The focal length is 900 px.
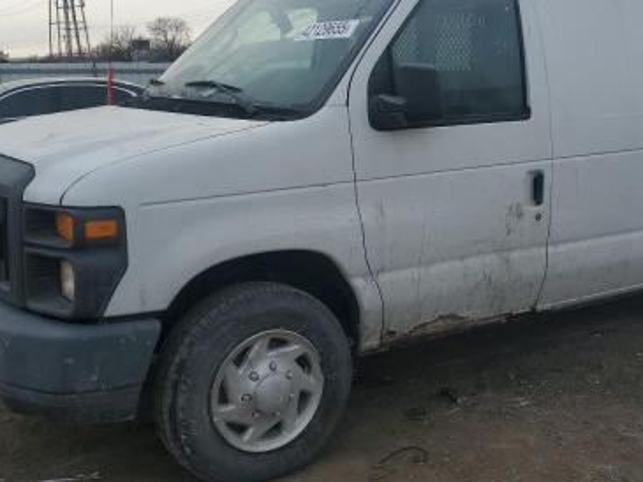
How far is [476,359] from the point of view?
16.9ft

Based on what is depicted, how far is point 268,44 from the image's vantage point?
14.1 ft

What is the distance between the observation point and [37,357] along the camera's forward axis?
3361mm

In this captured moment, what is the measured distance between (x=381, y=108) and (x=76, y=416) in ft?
5.49

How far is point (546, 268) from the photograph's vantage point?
14.5 ft

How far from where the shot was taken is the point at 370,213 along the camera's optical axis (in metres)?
3.85

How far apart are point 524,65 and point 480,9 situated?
0.35 m

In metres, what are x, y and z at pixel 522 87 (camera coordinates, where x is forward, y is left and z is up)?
(4.24, -0.97, 0.74)

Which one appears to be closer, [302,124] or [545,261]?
[302,124]

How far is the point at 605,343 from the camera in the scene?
537 centimetres

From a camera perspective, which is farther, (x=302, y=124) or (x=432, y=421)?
(x=432, y=421)

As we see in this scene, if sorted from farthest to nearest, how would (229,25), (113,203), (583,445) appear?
1. (229,25)
2. (583,445)
3. (113,203)

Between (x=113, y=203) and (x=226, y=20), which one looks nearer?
(x=113, y=203)

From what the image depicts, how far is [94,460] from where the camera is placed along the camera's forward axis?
13.6 ft

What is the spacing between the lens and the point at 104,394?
3.41 m

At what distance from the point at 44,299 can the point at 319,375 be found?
1130mm

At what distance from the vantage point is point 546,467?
383cm

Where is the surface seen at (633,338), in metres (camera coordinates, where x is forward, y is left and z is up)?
(5.46, -1.92, -0.61)

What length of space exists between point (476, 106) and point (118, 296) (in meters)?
1.83

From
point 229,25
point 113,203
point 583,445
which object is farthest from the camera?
point 229,25

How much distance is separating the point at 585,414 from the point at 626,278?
863 mm

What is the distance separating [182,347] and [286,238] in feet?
1.90

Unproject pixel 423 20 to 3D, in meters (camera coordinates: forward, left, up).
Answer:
(4.02, -0.46, 1.00)
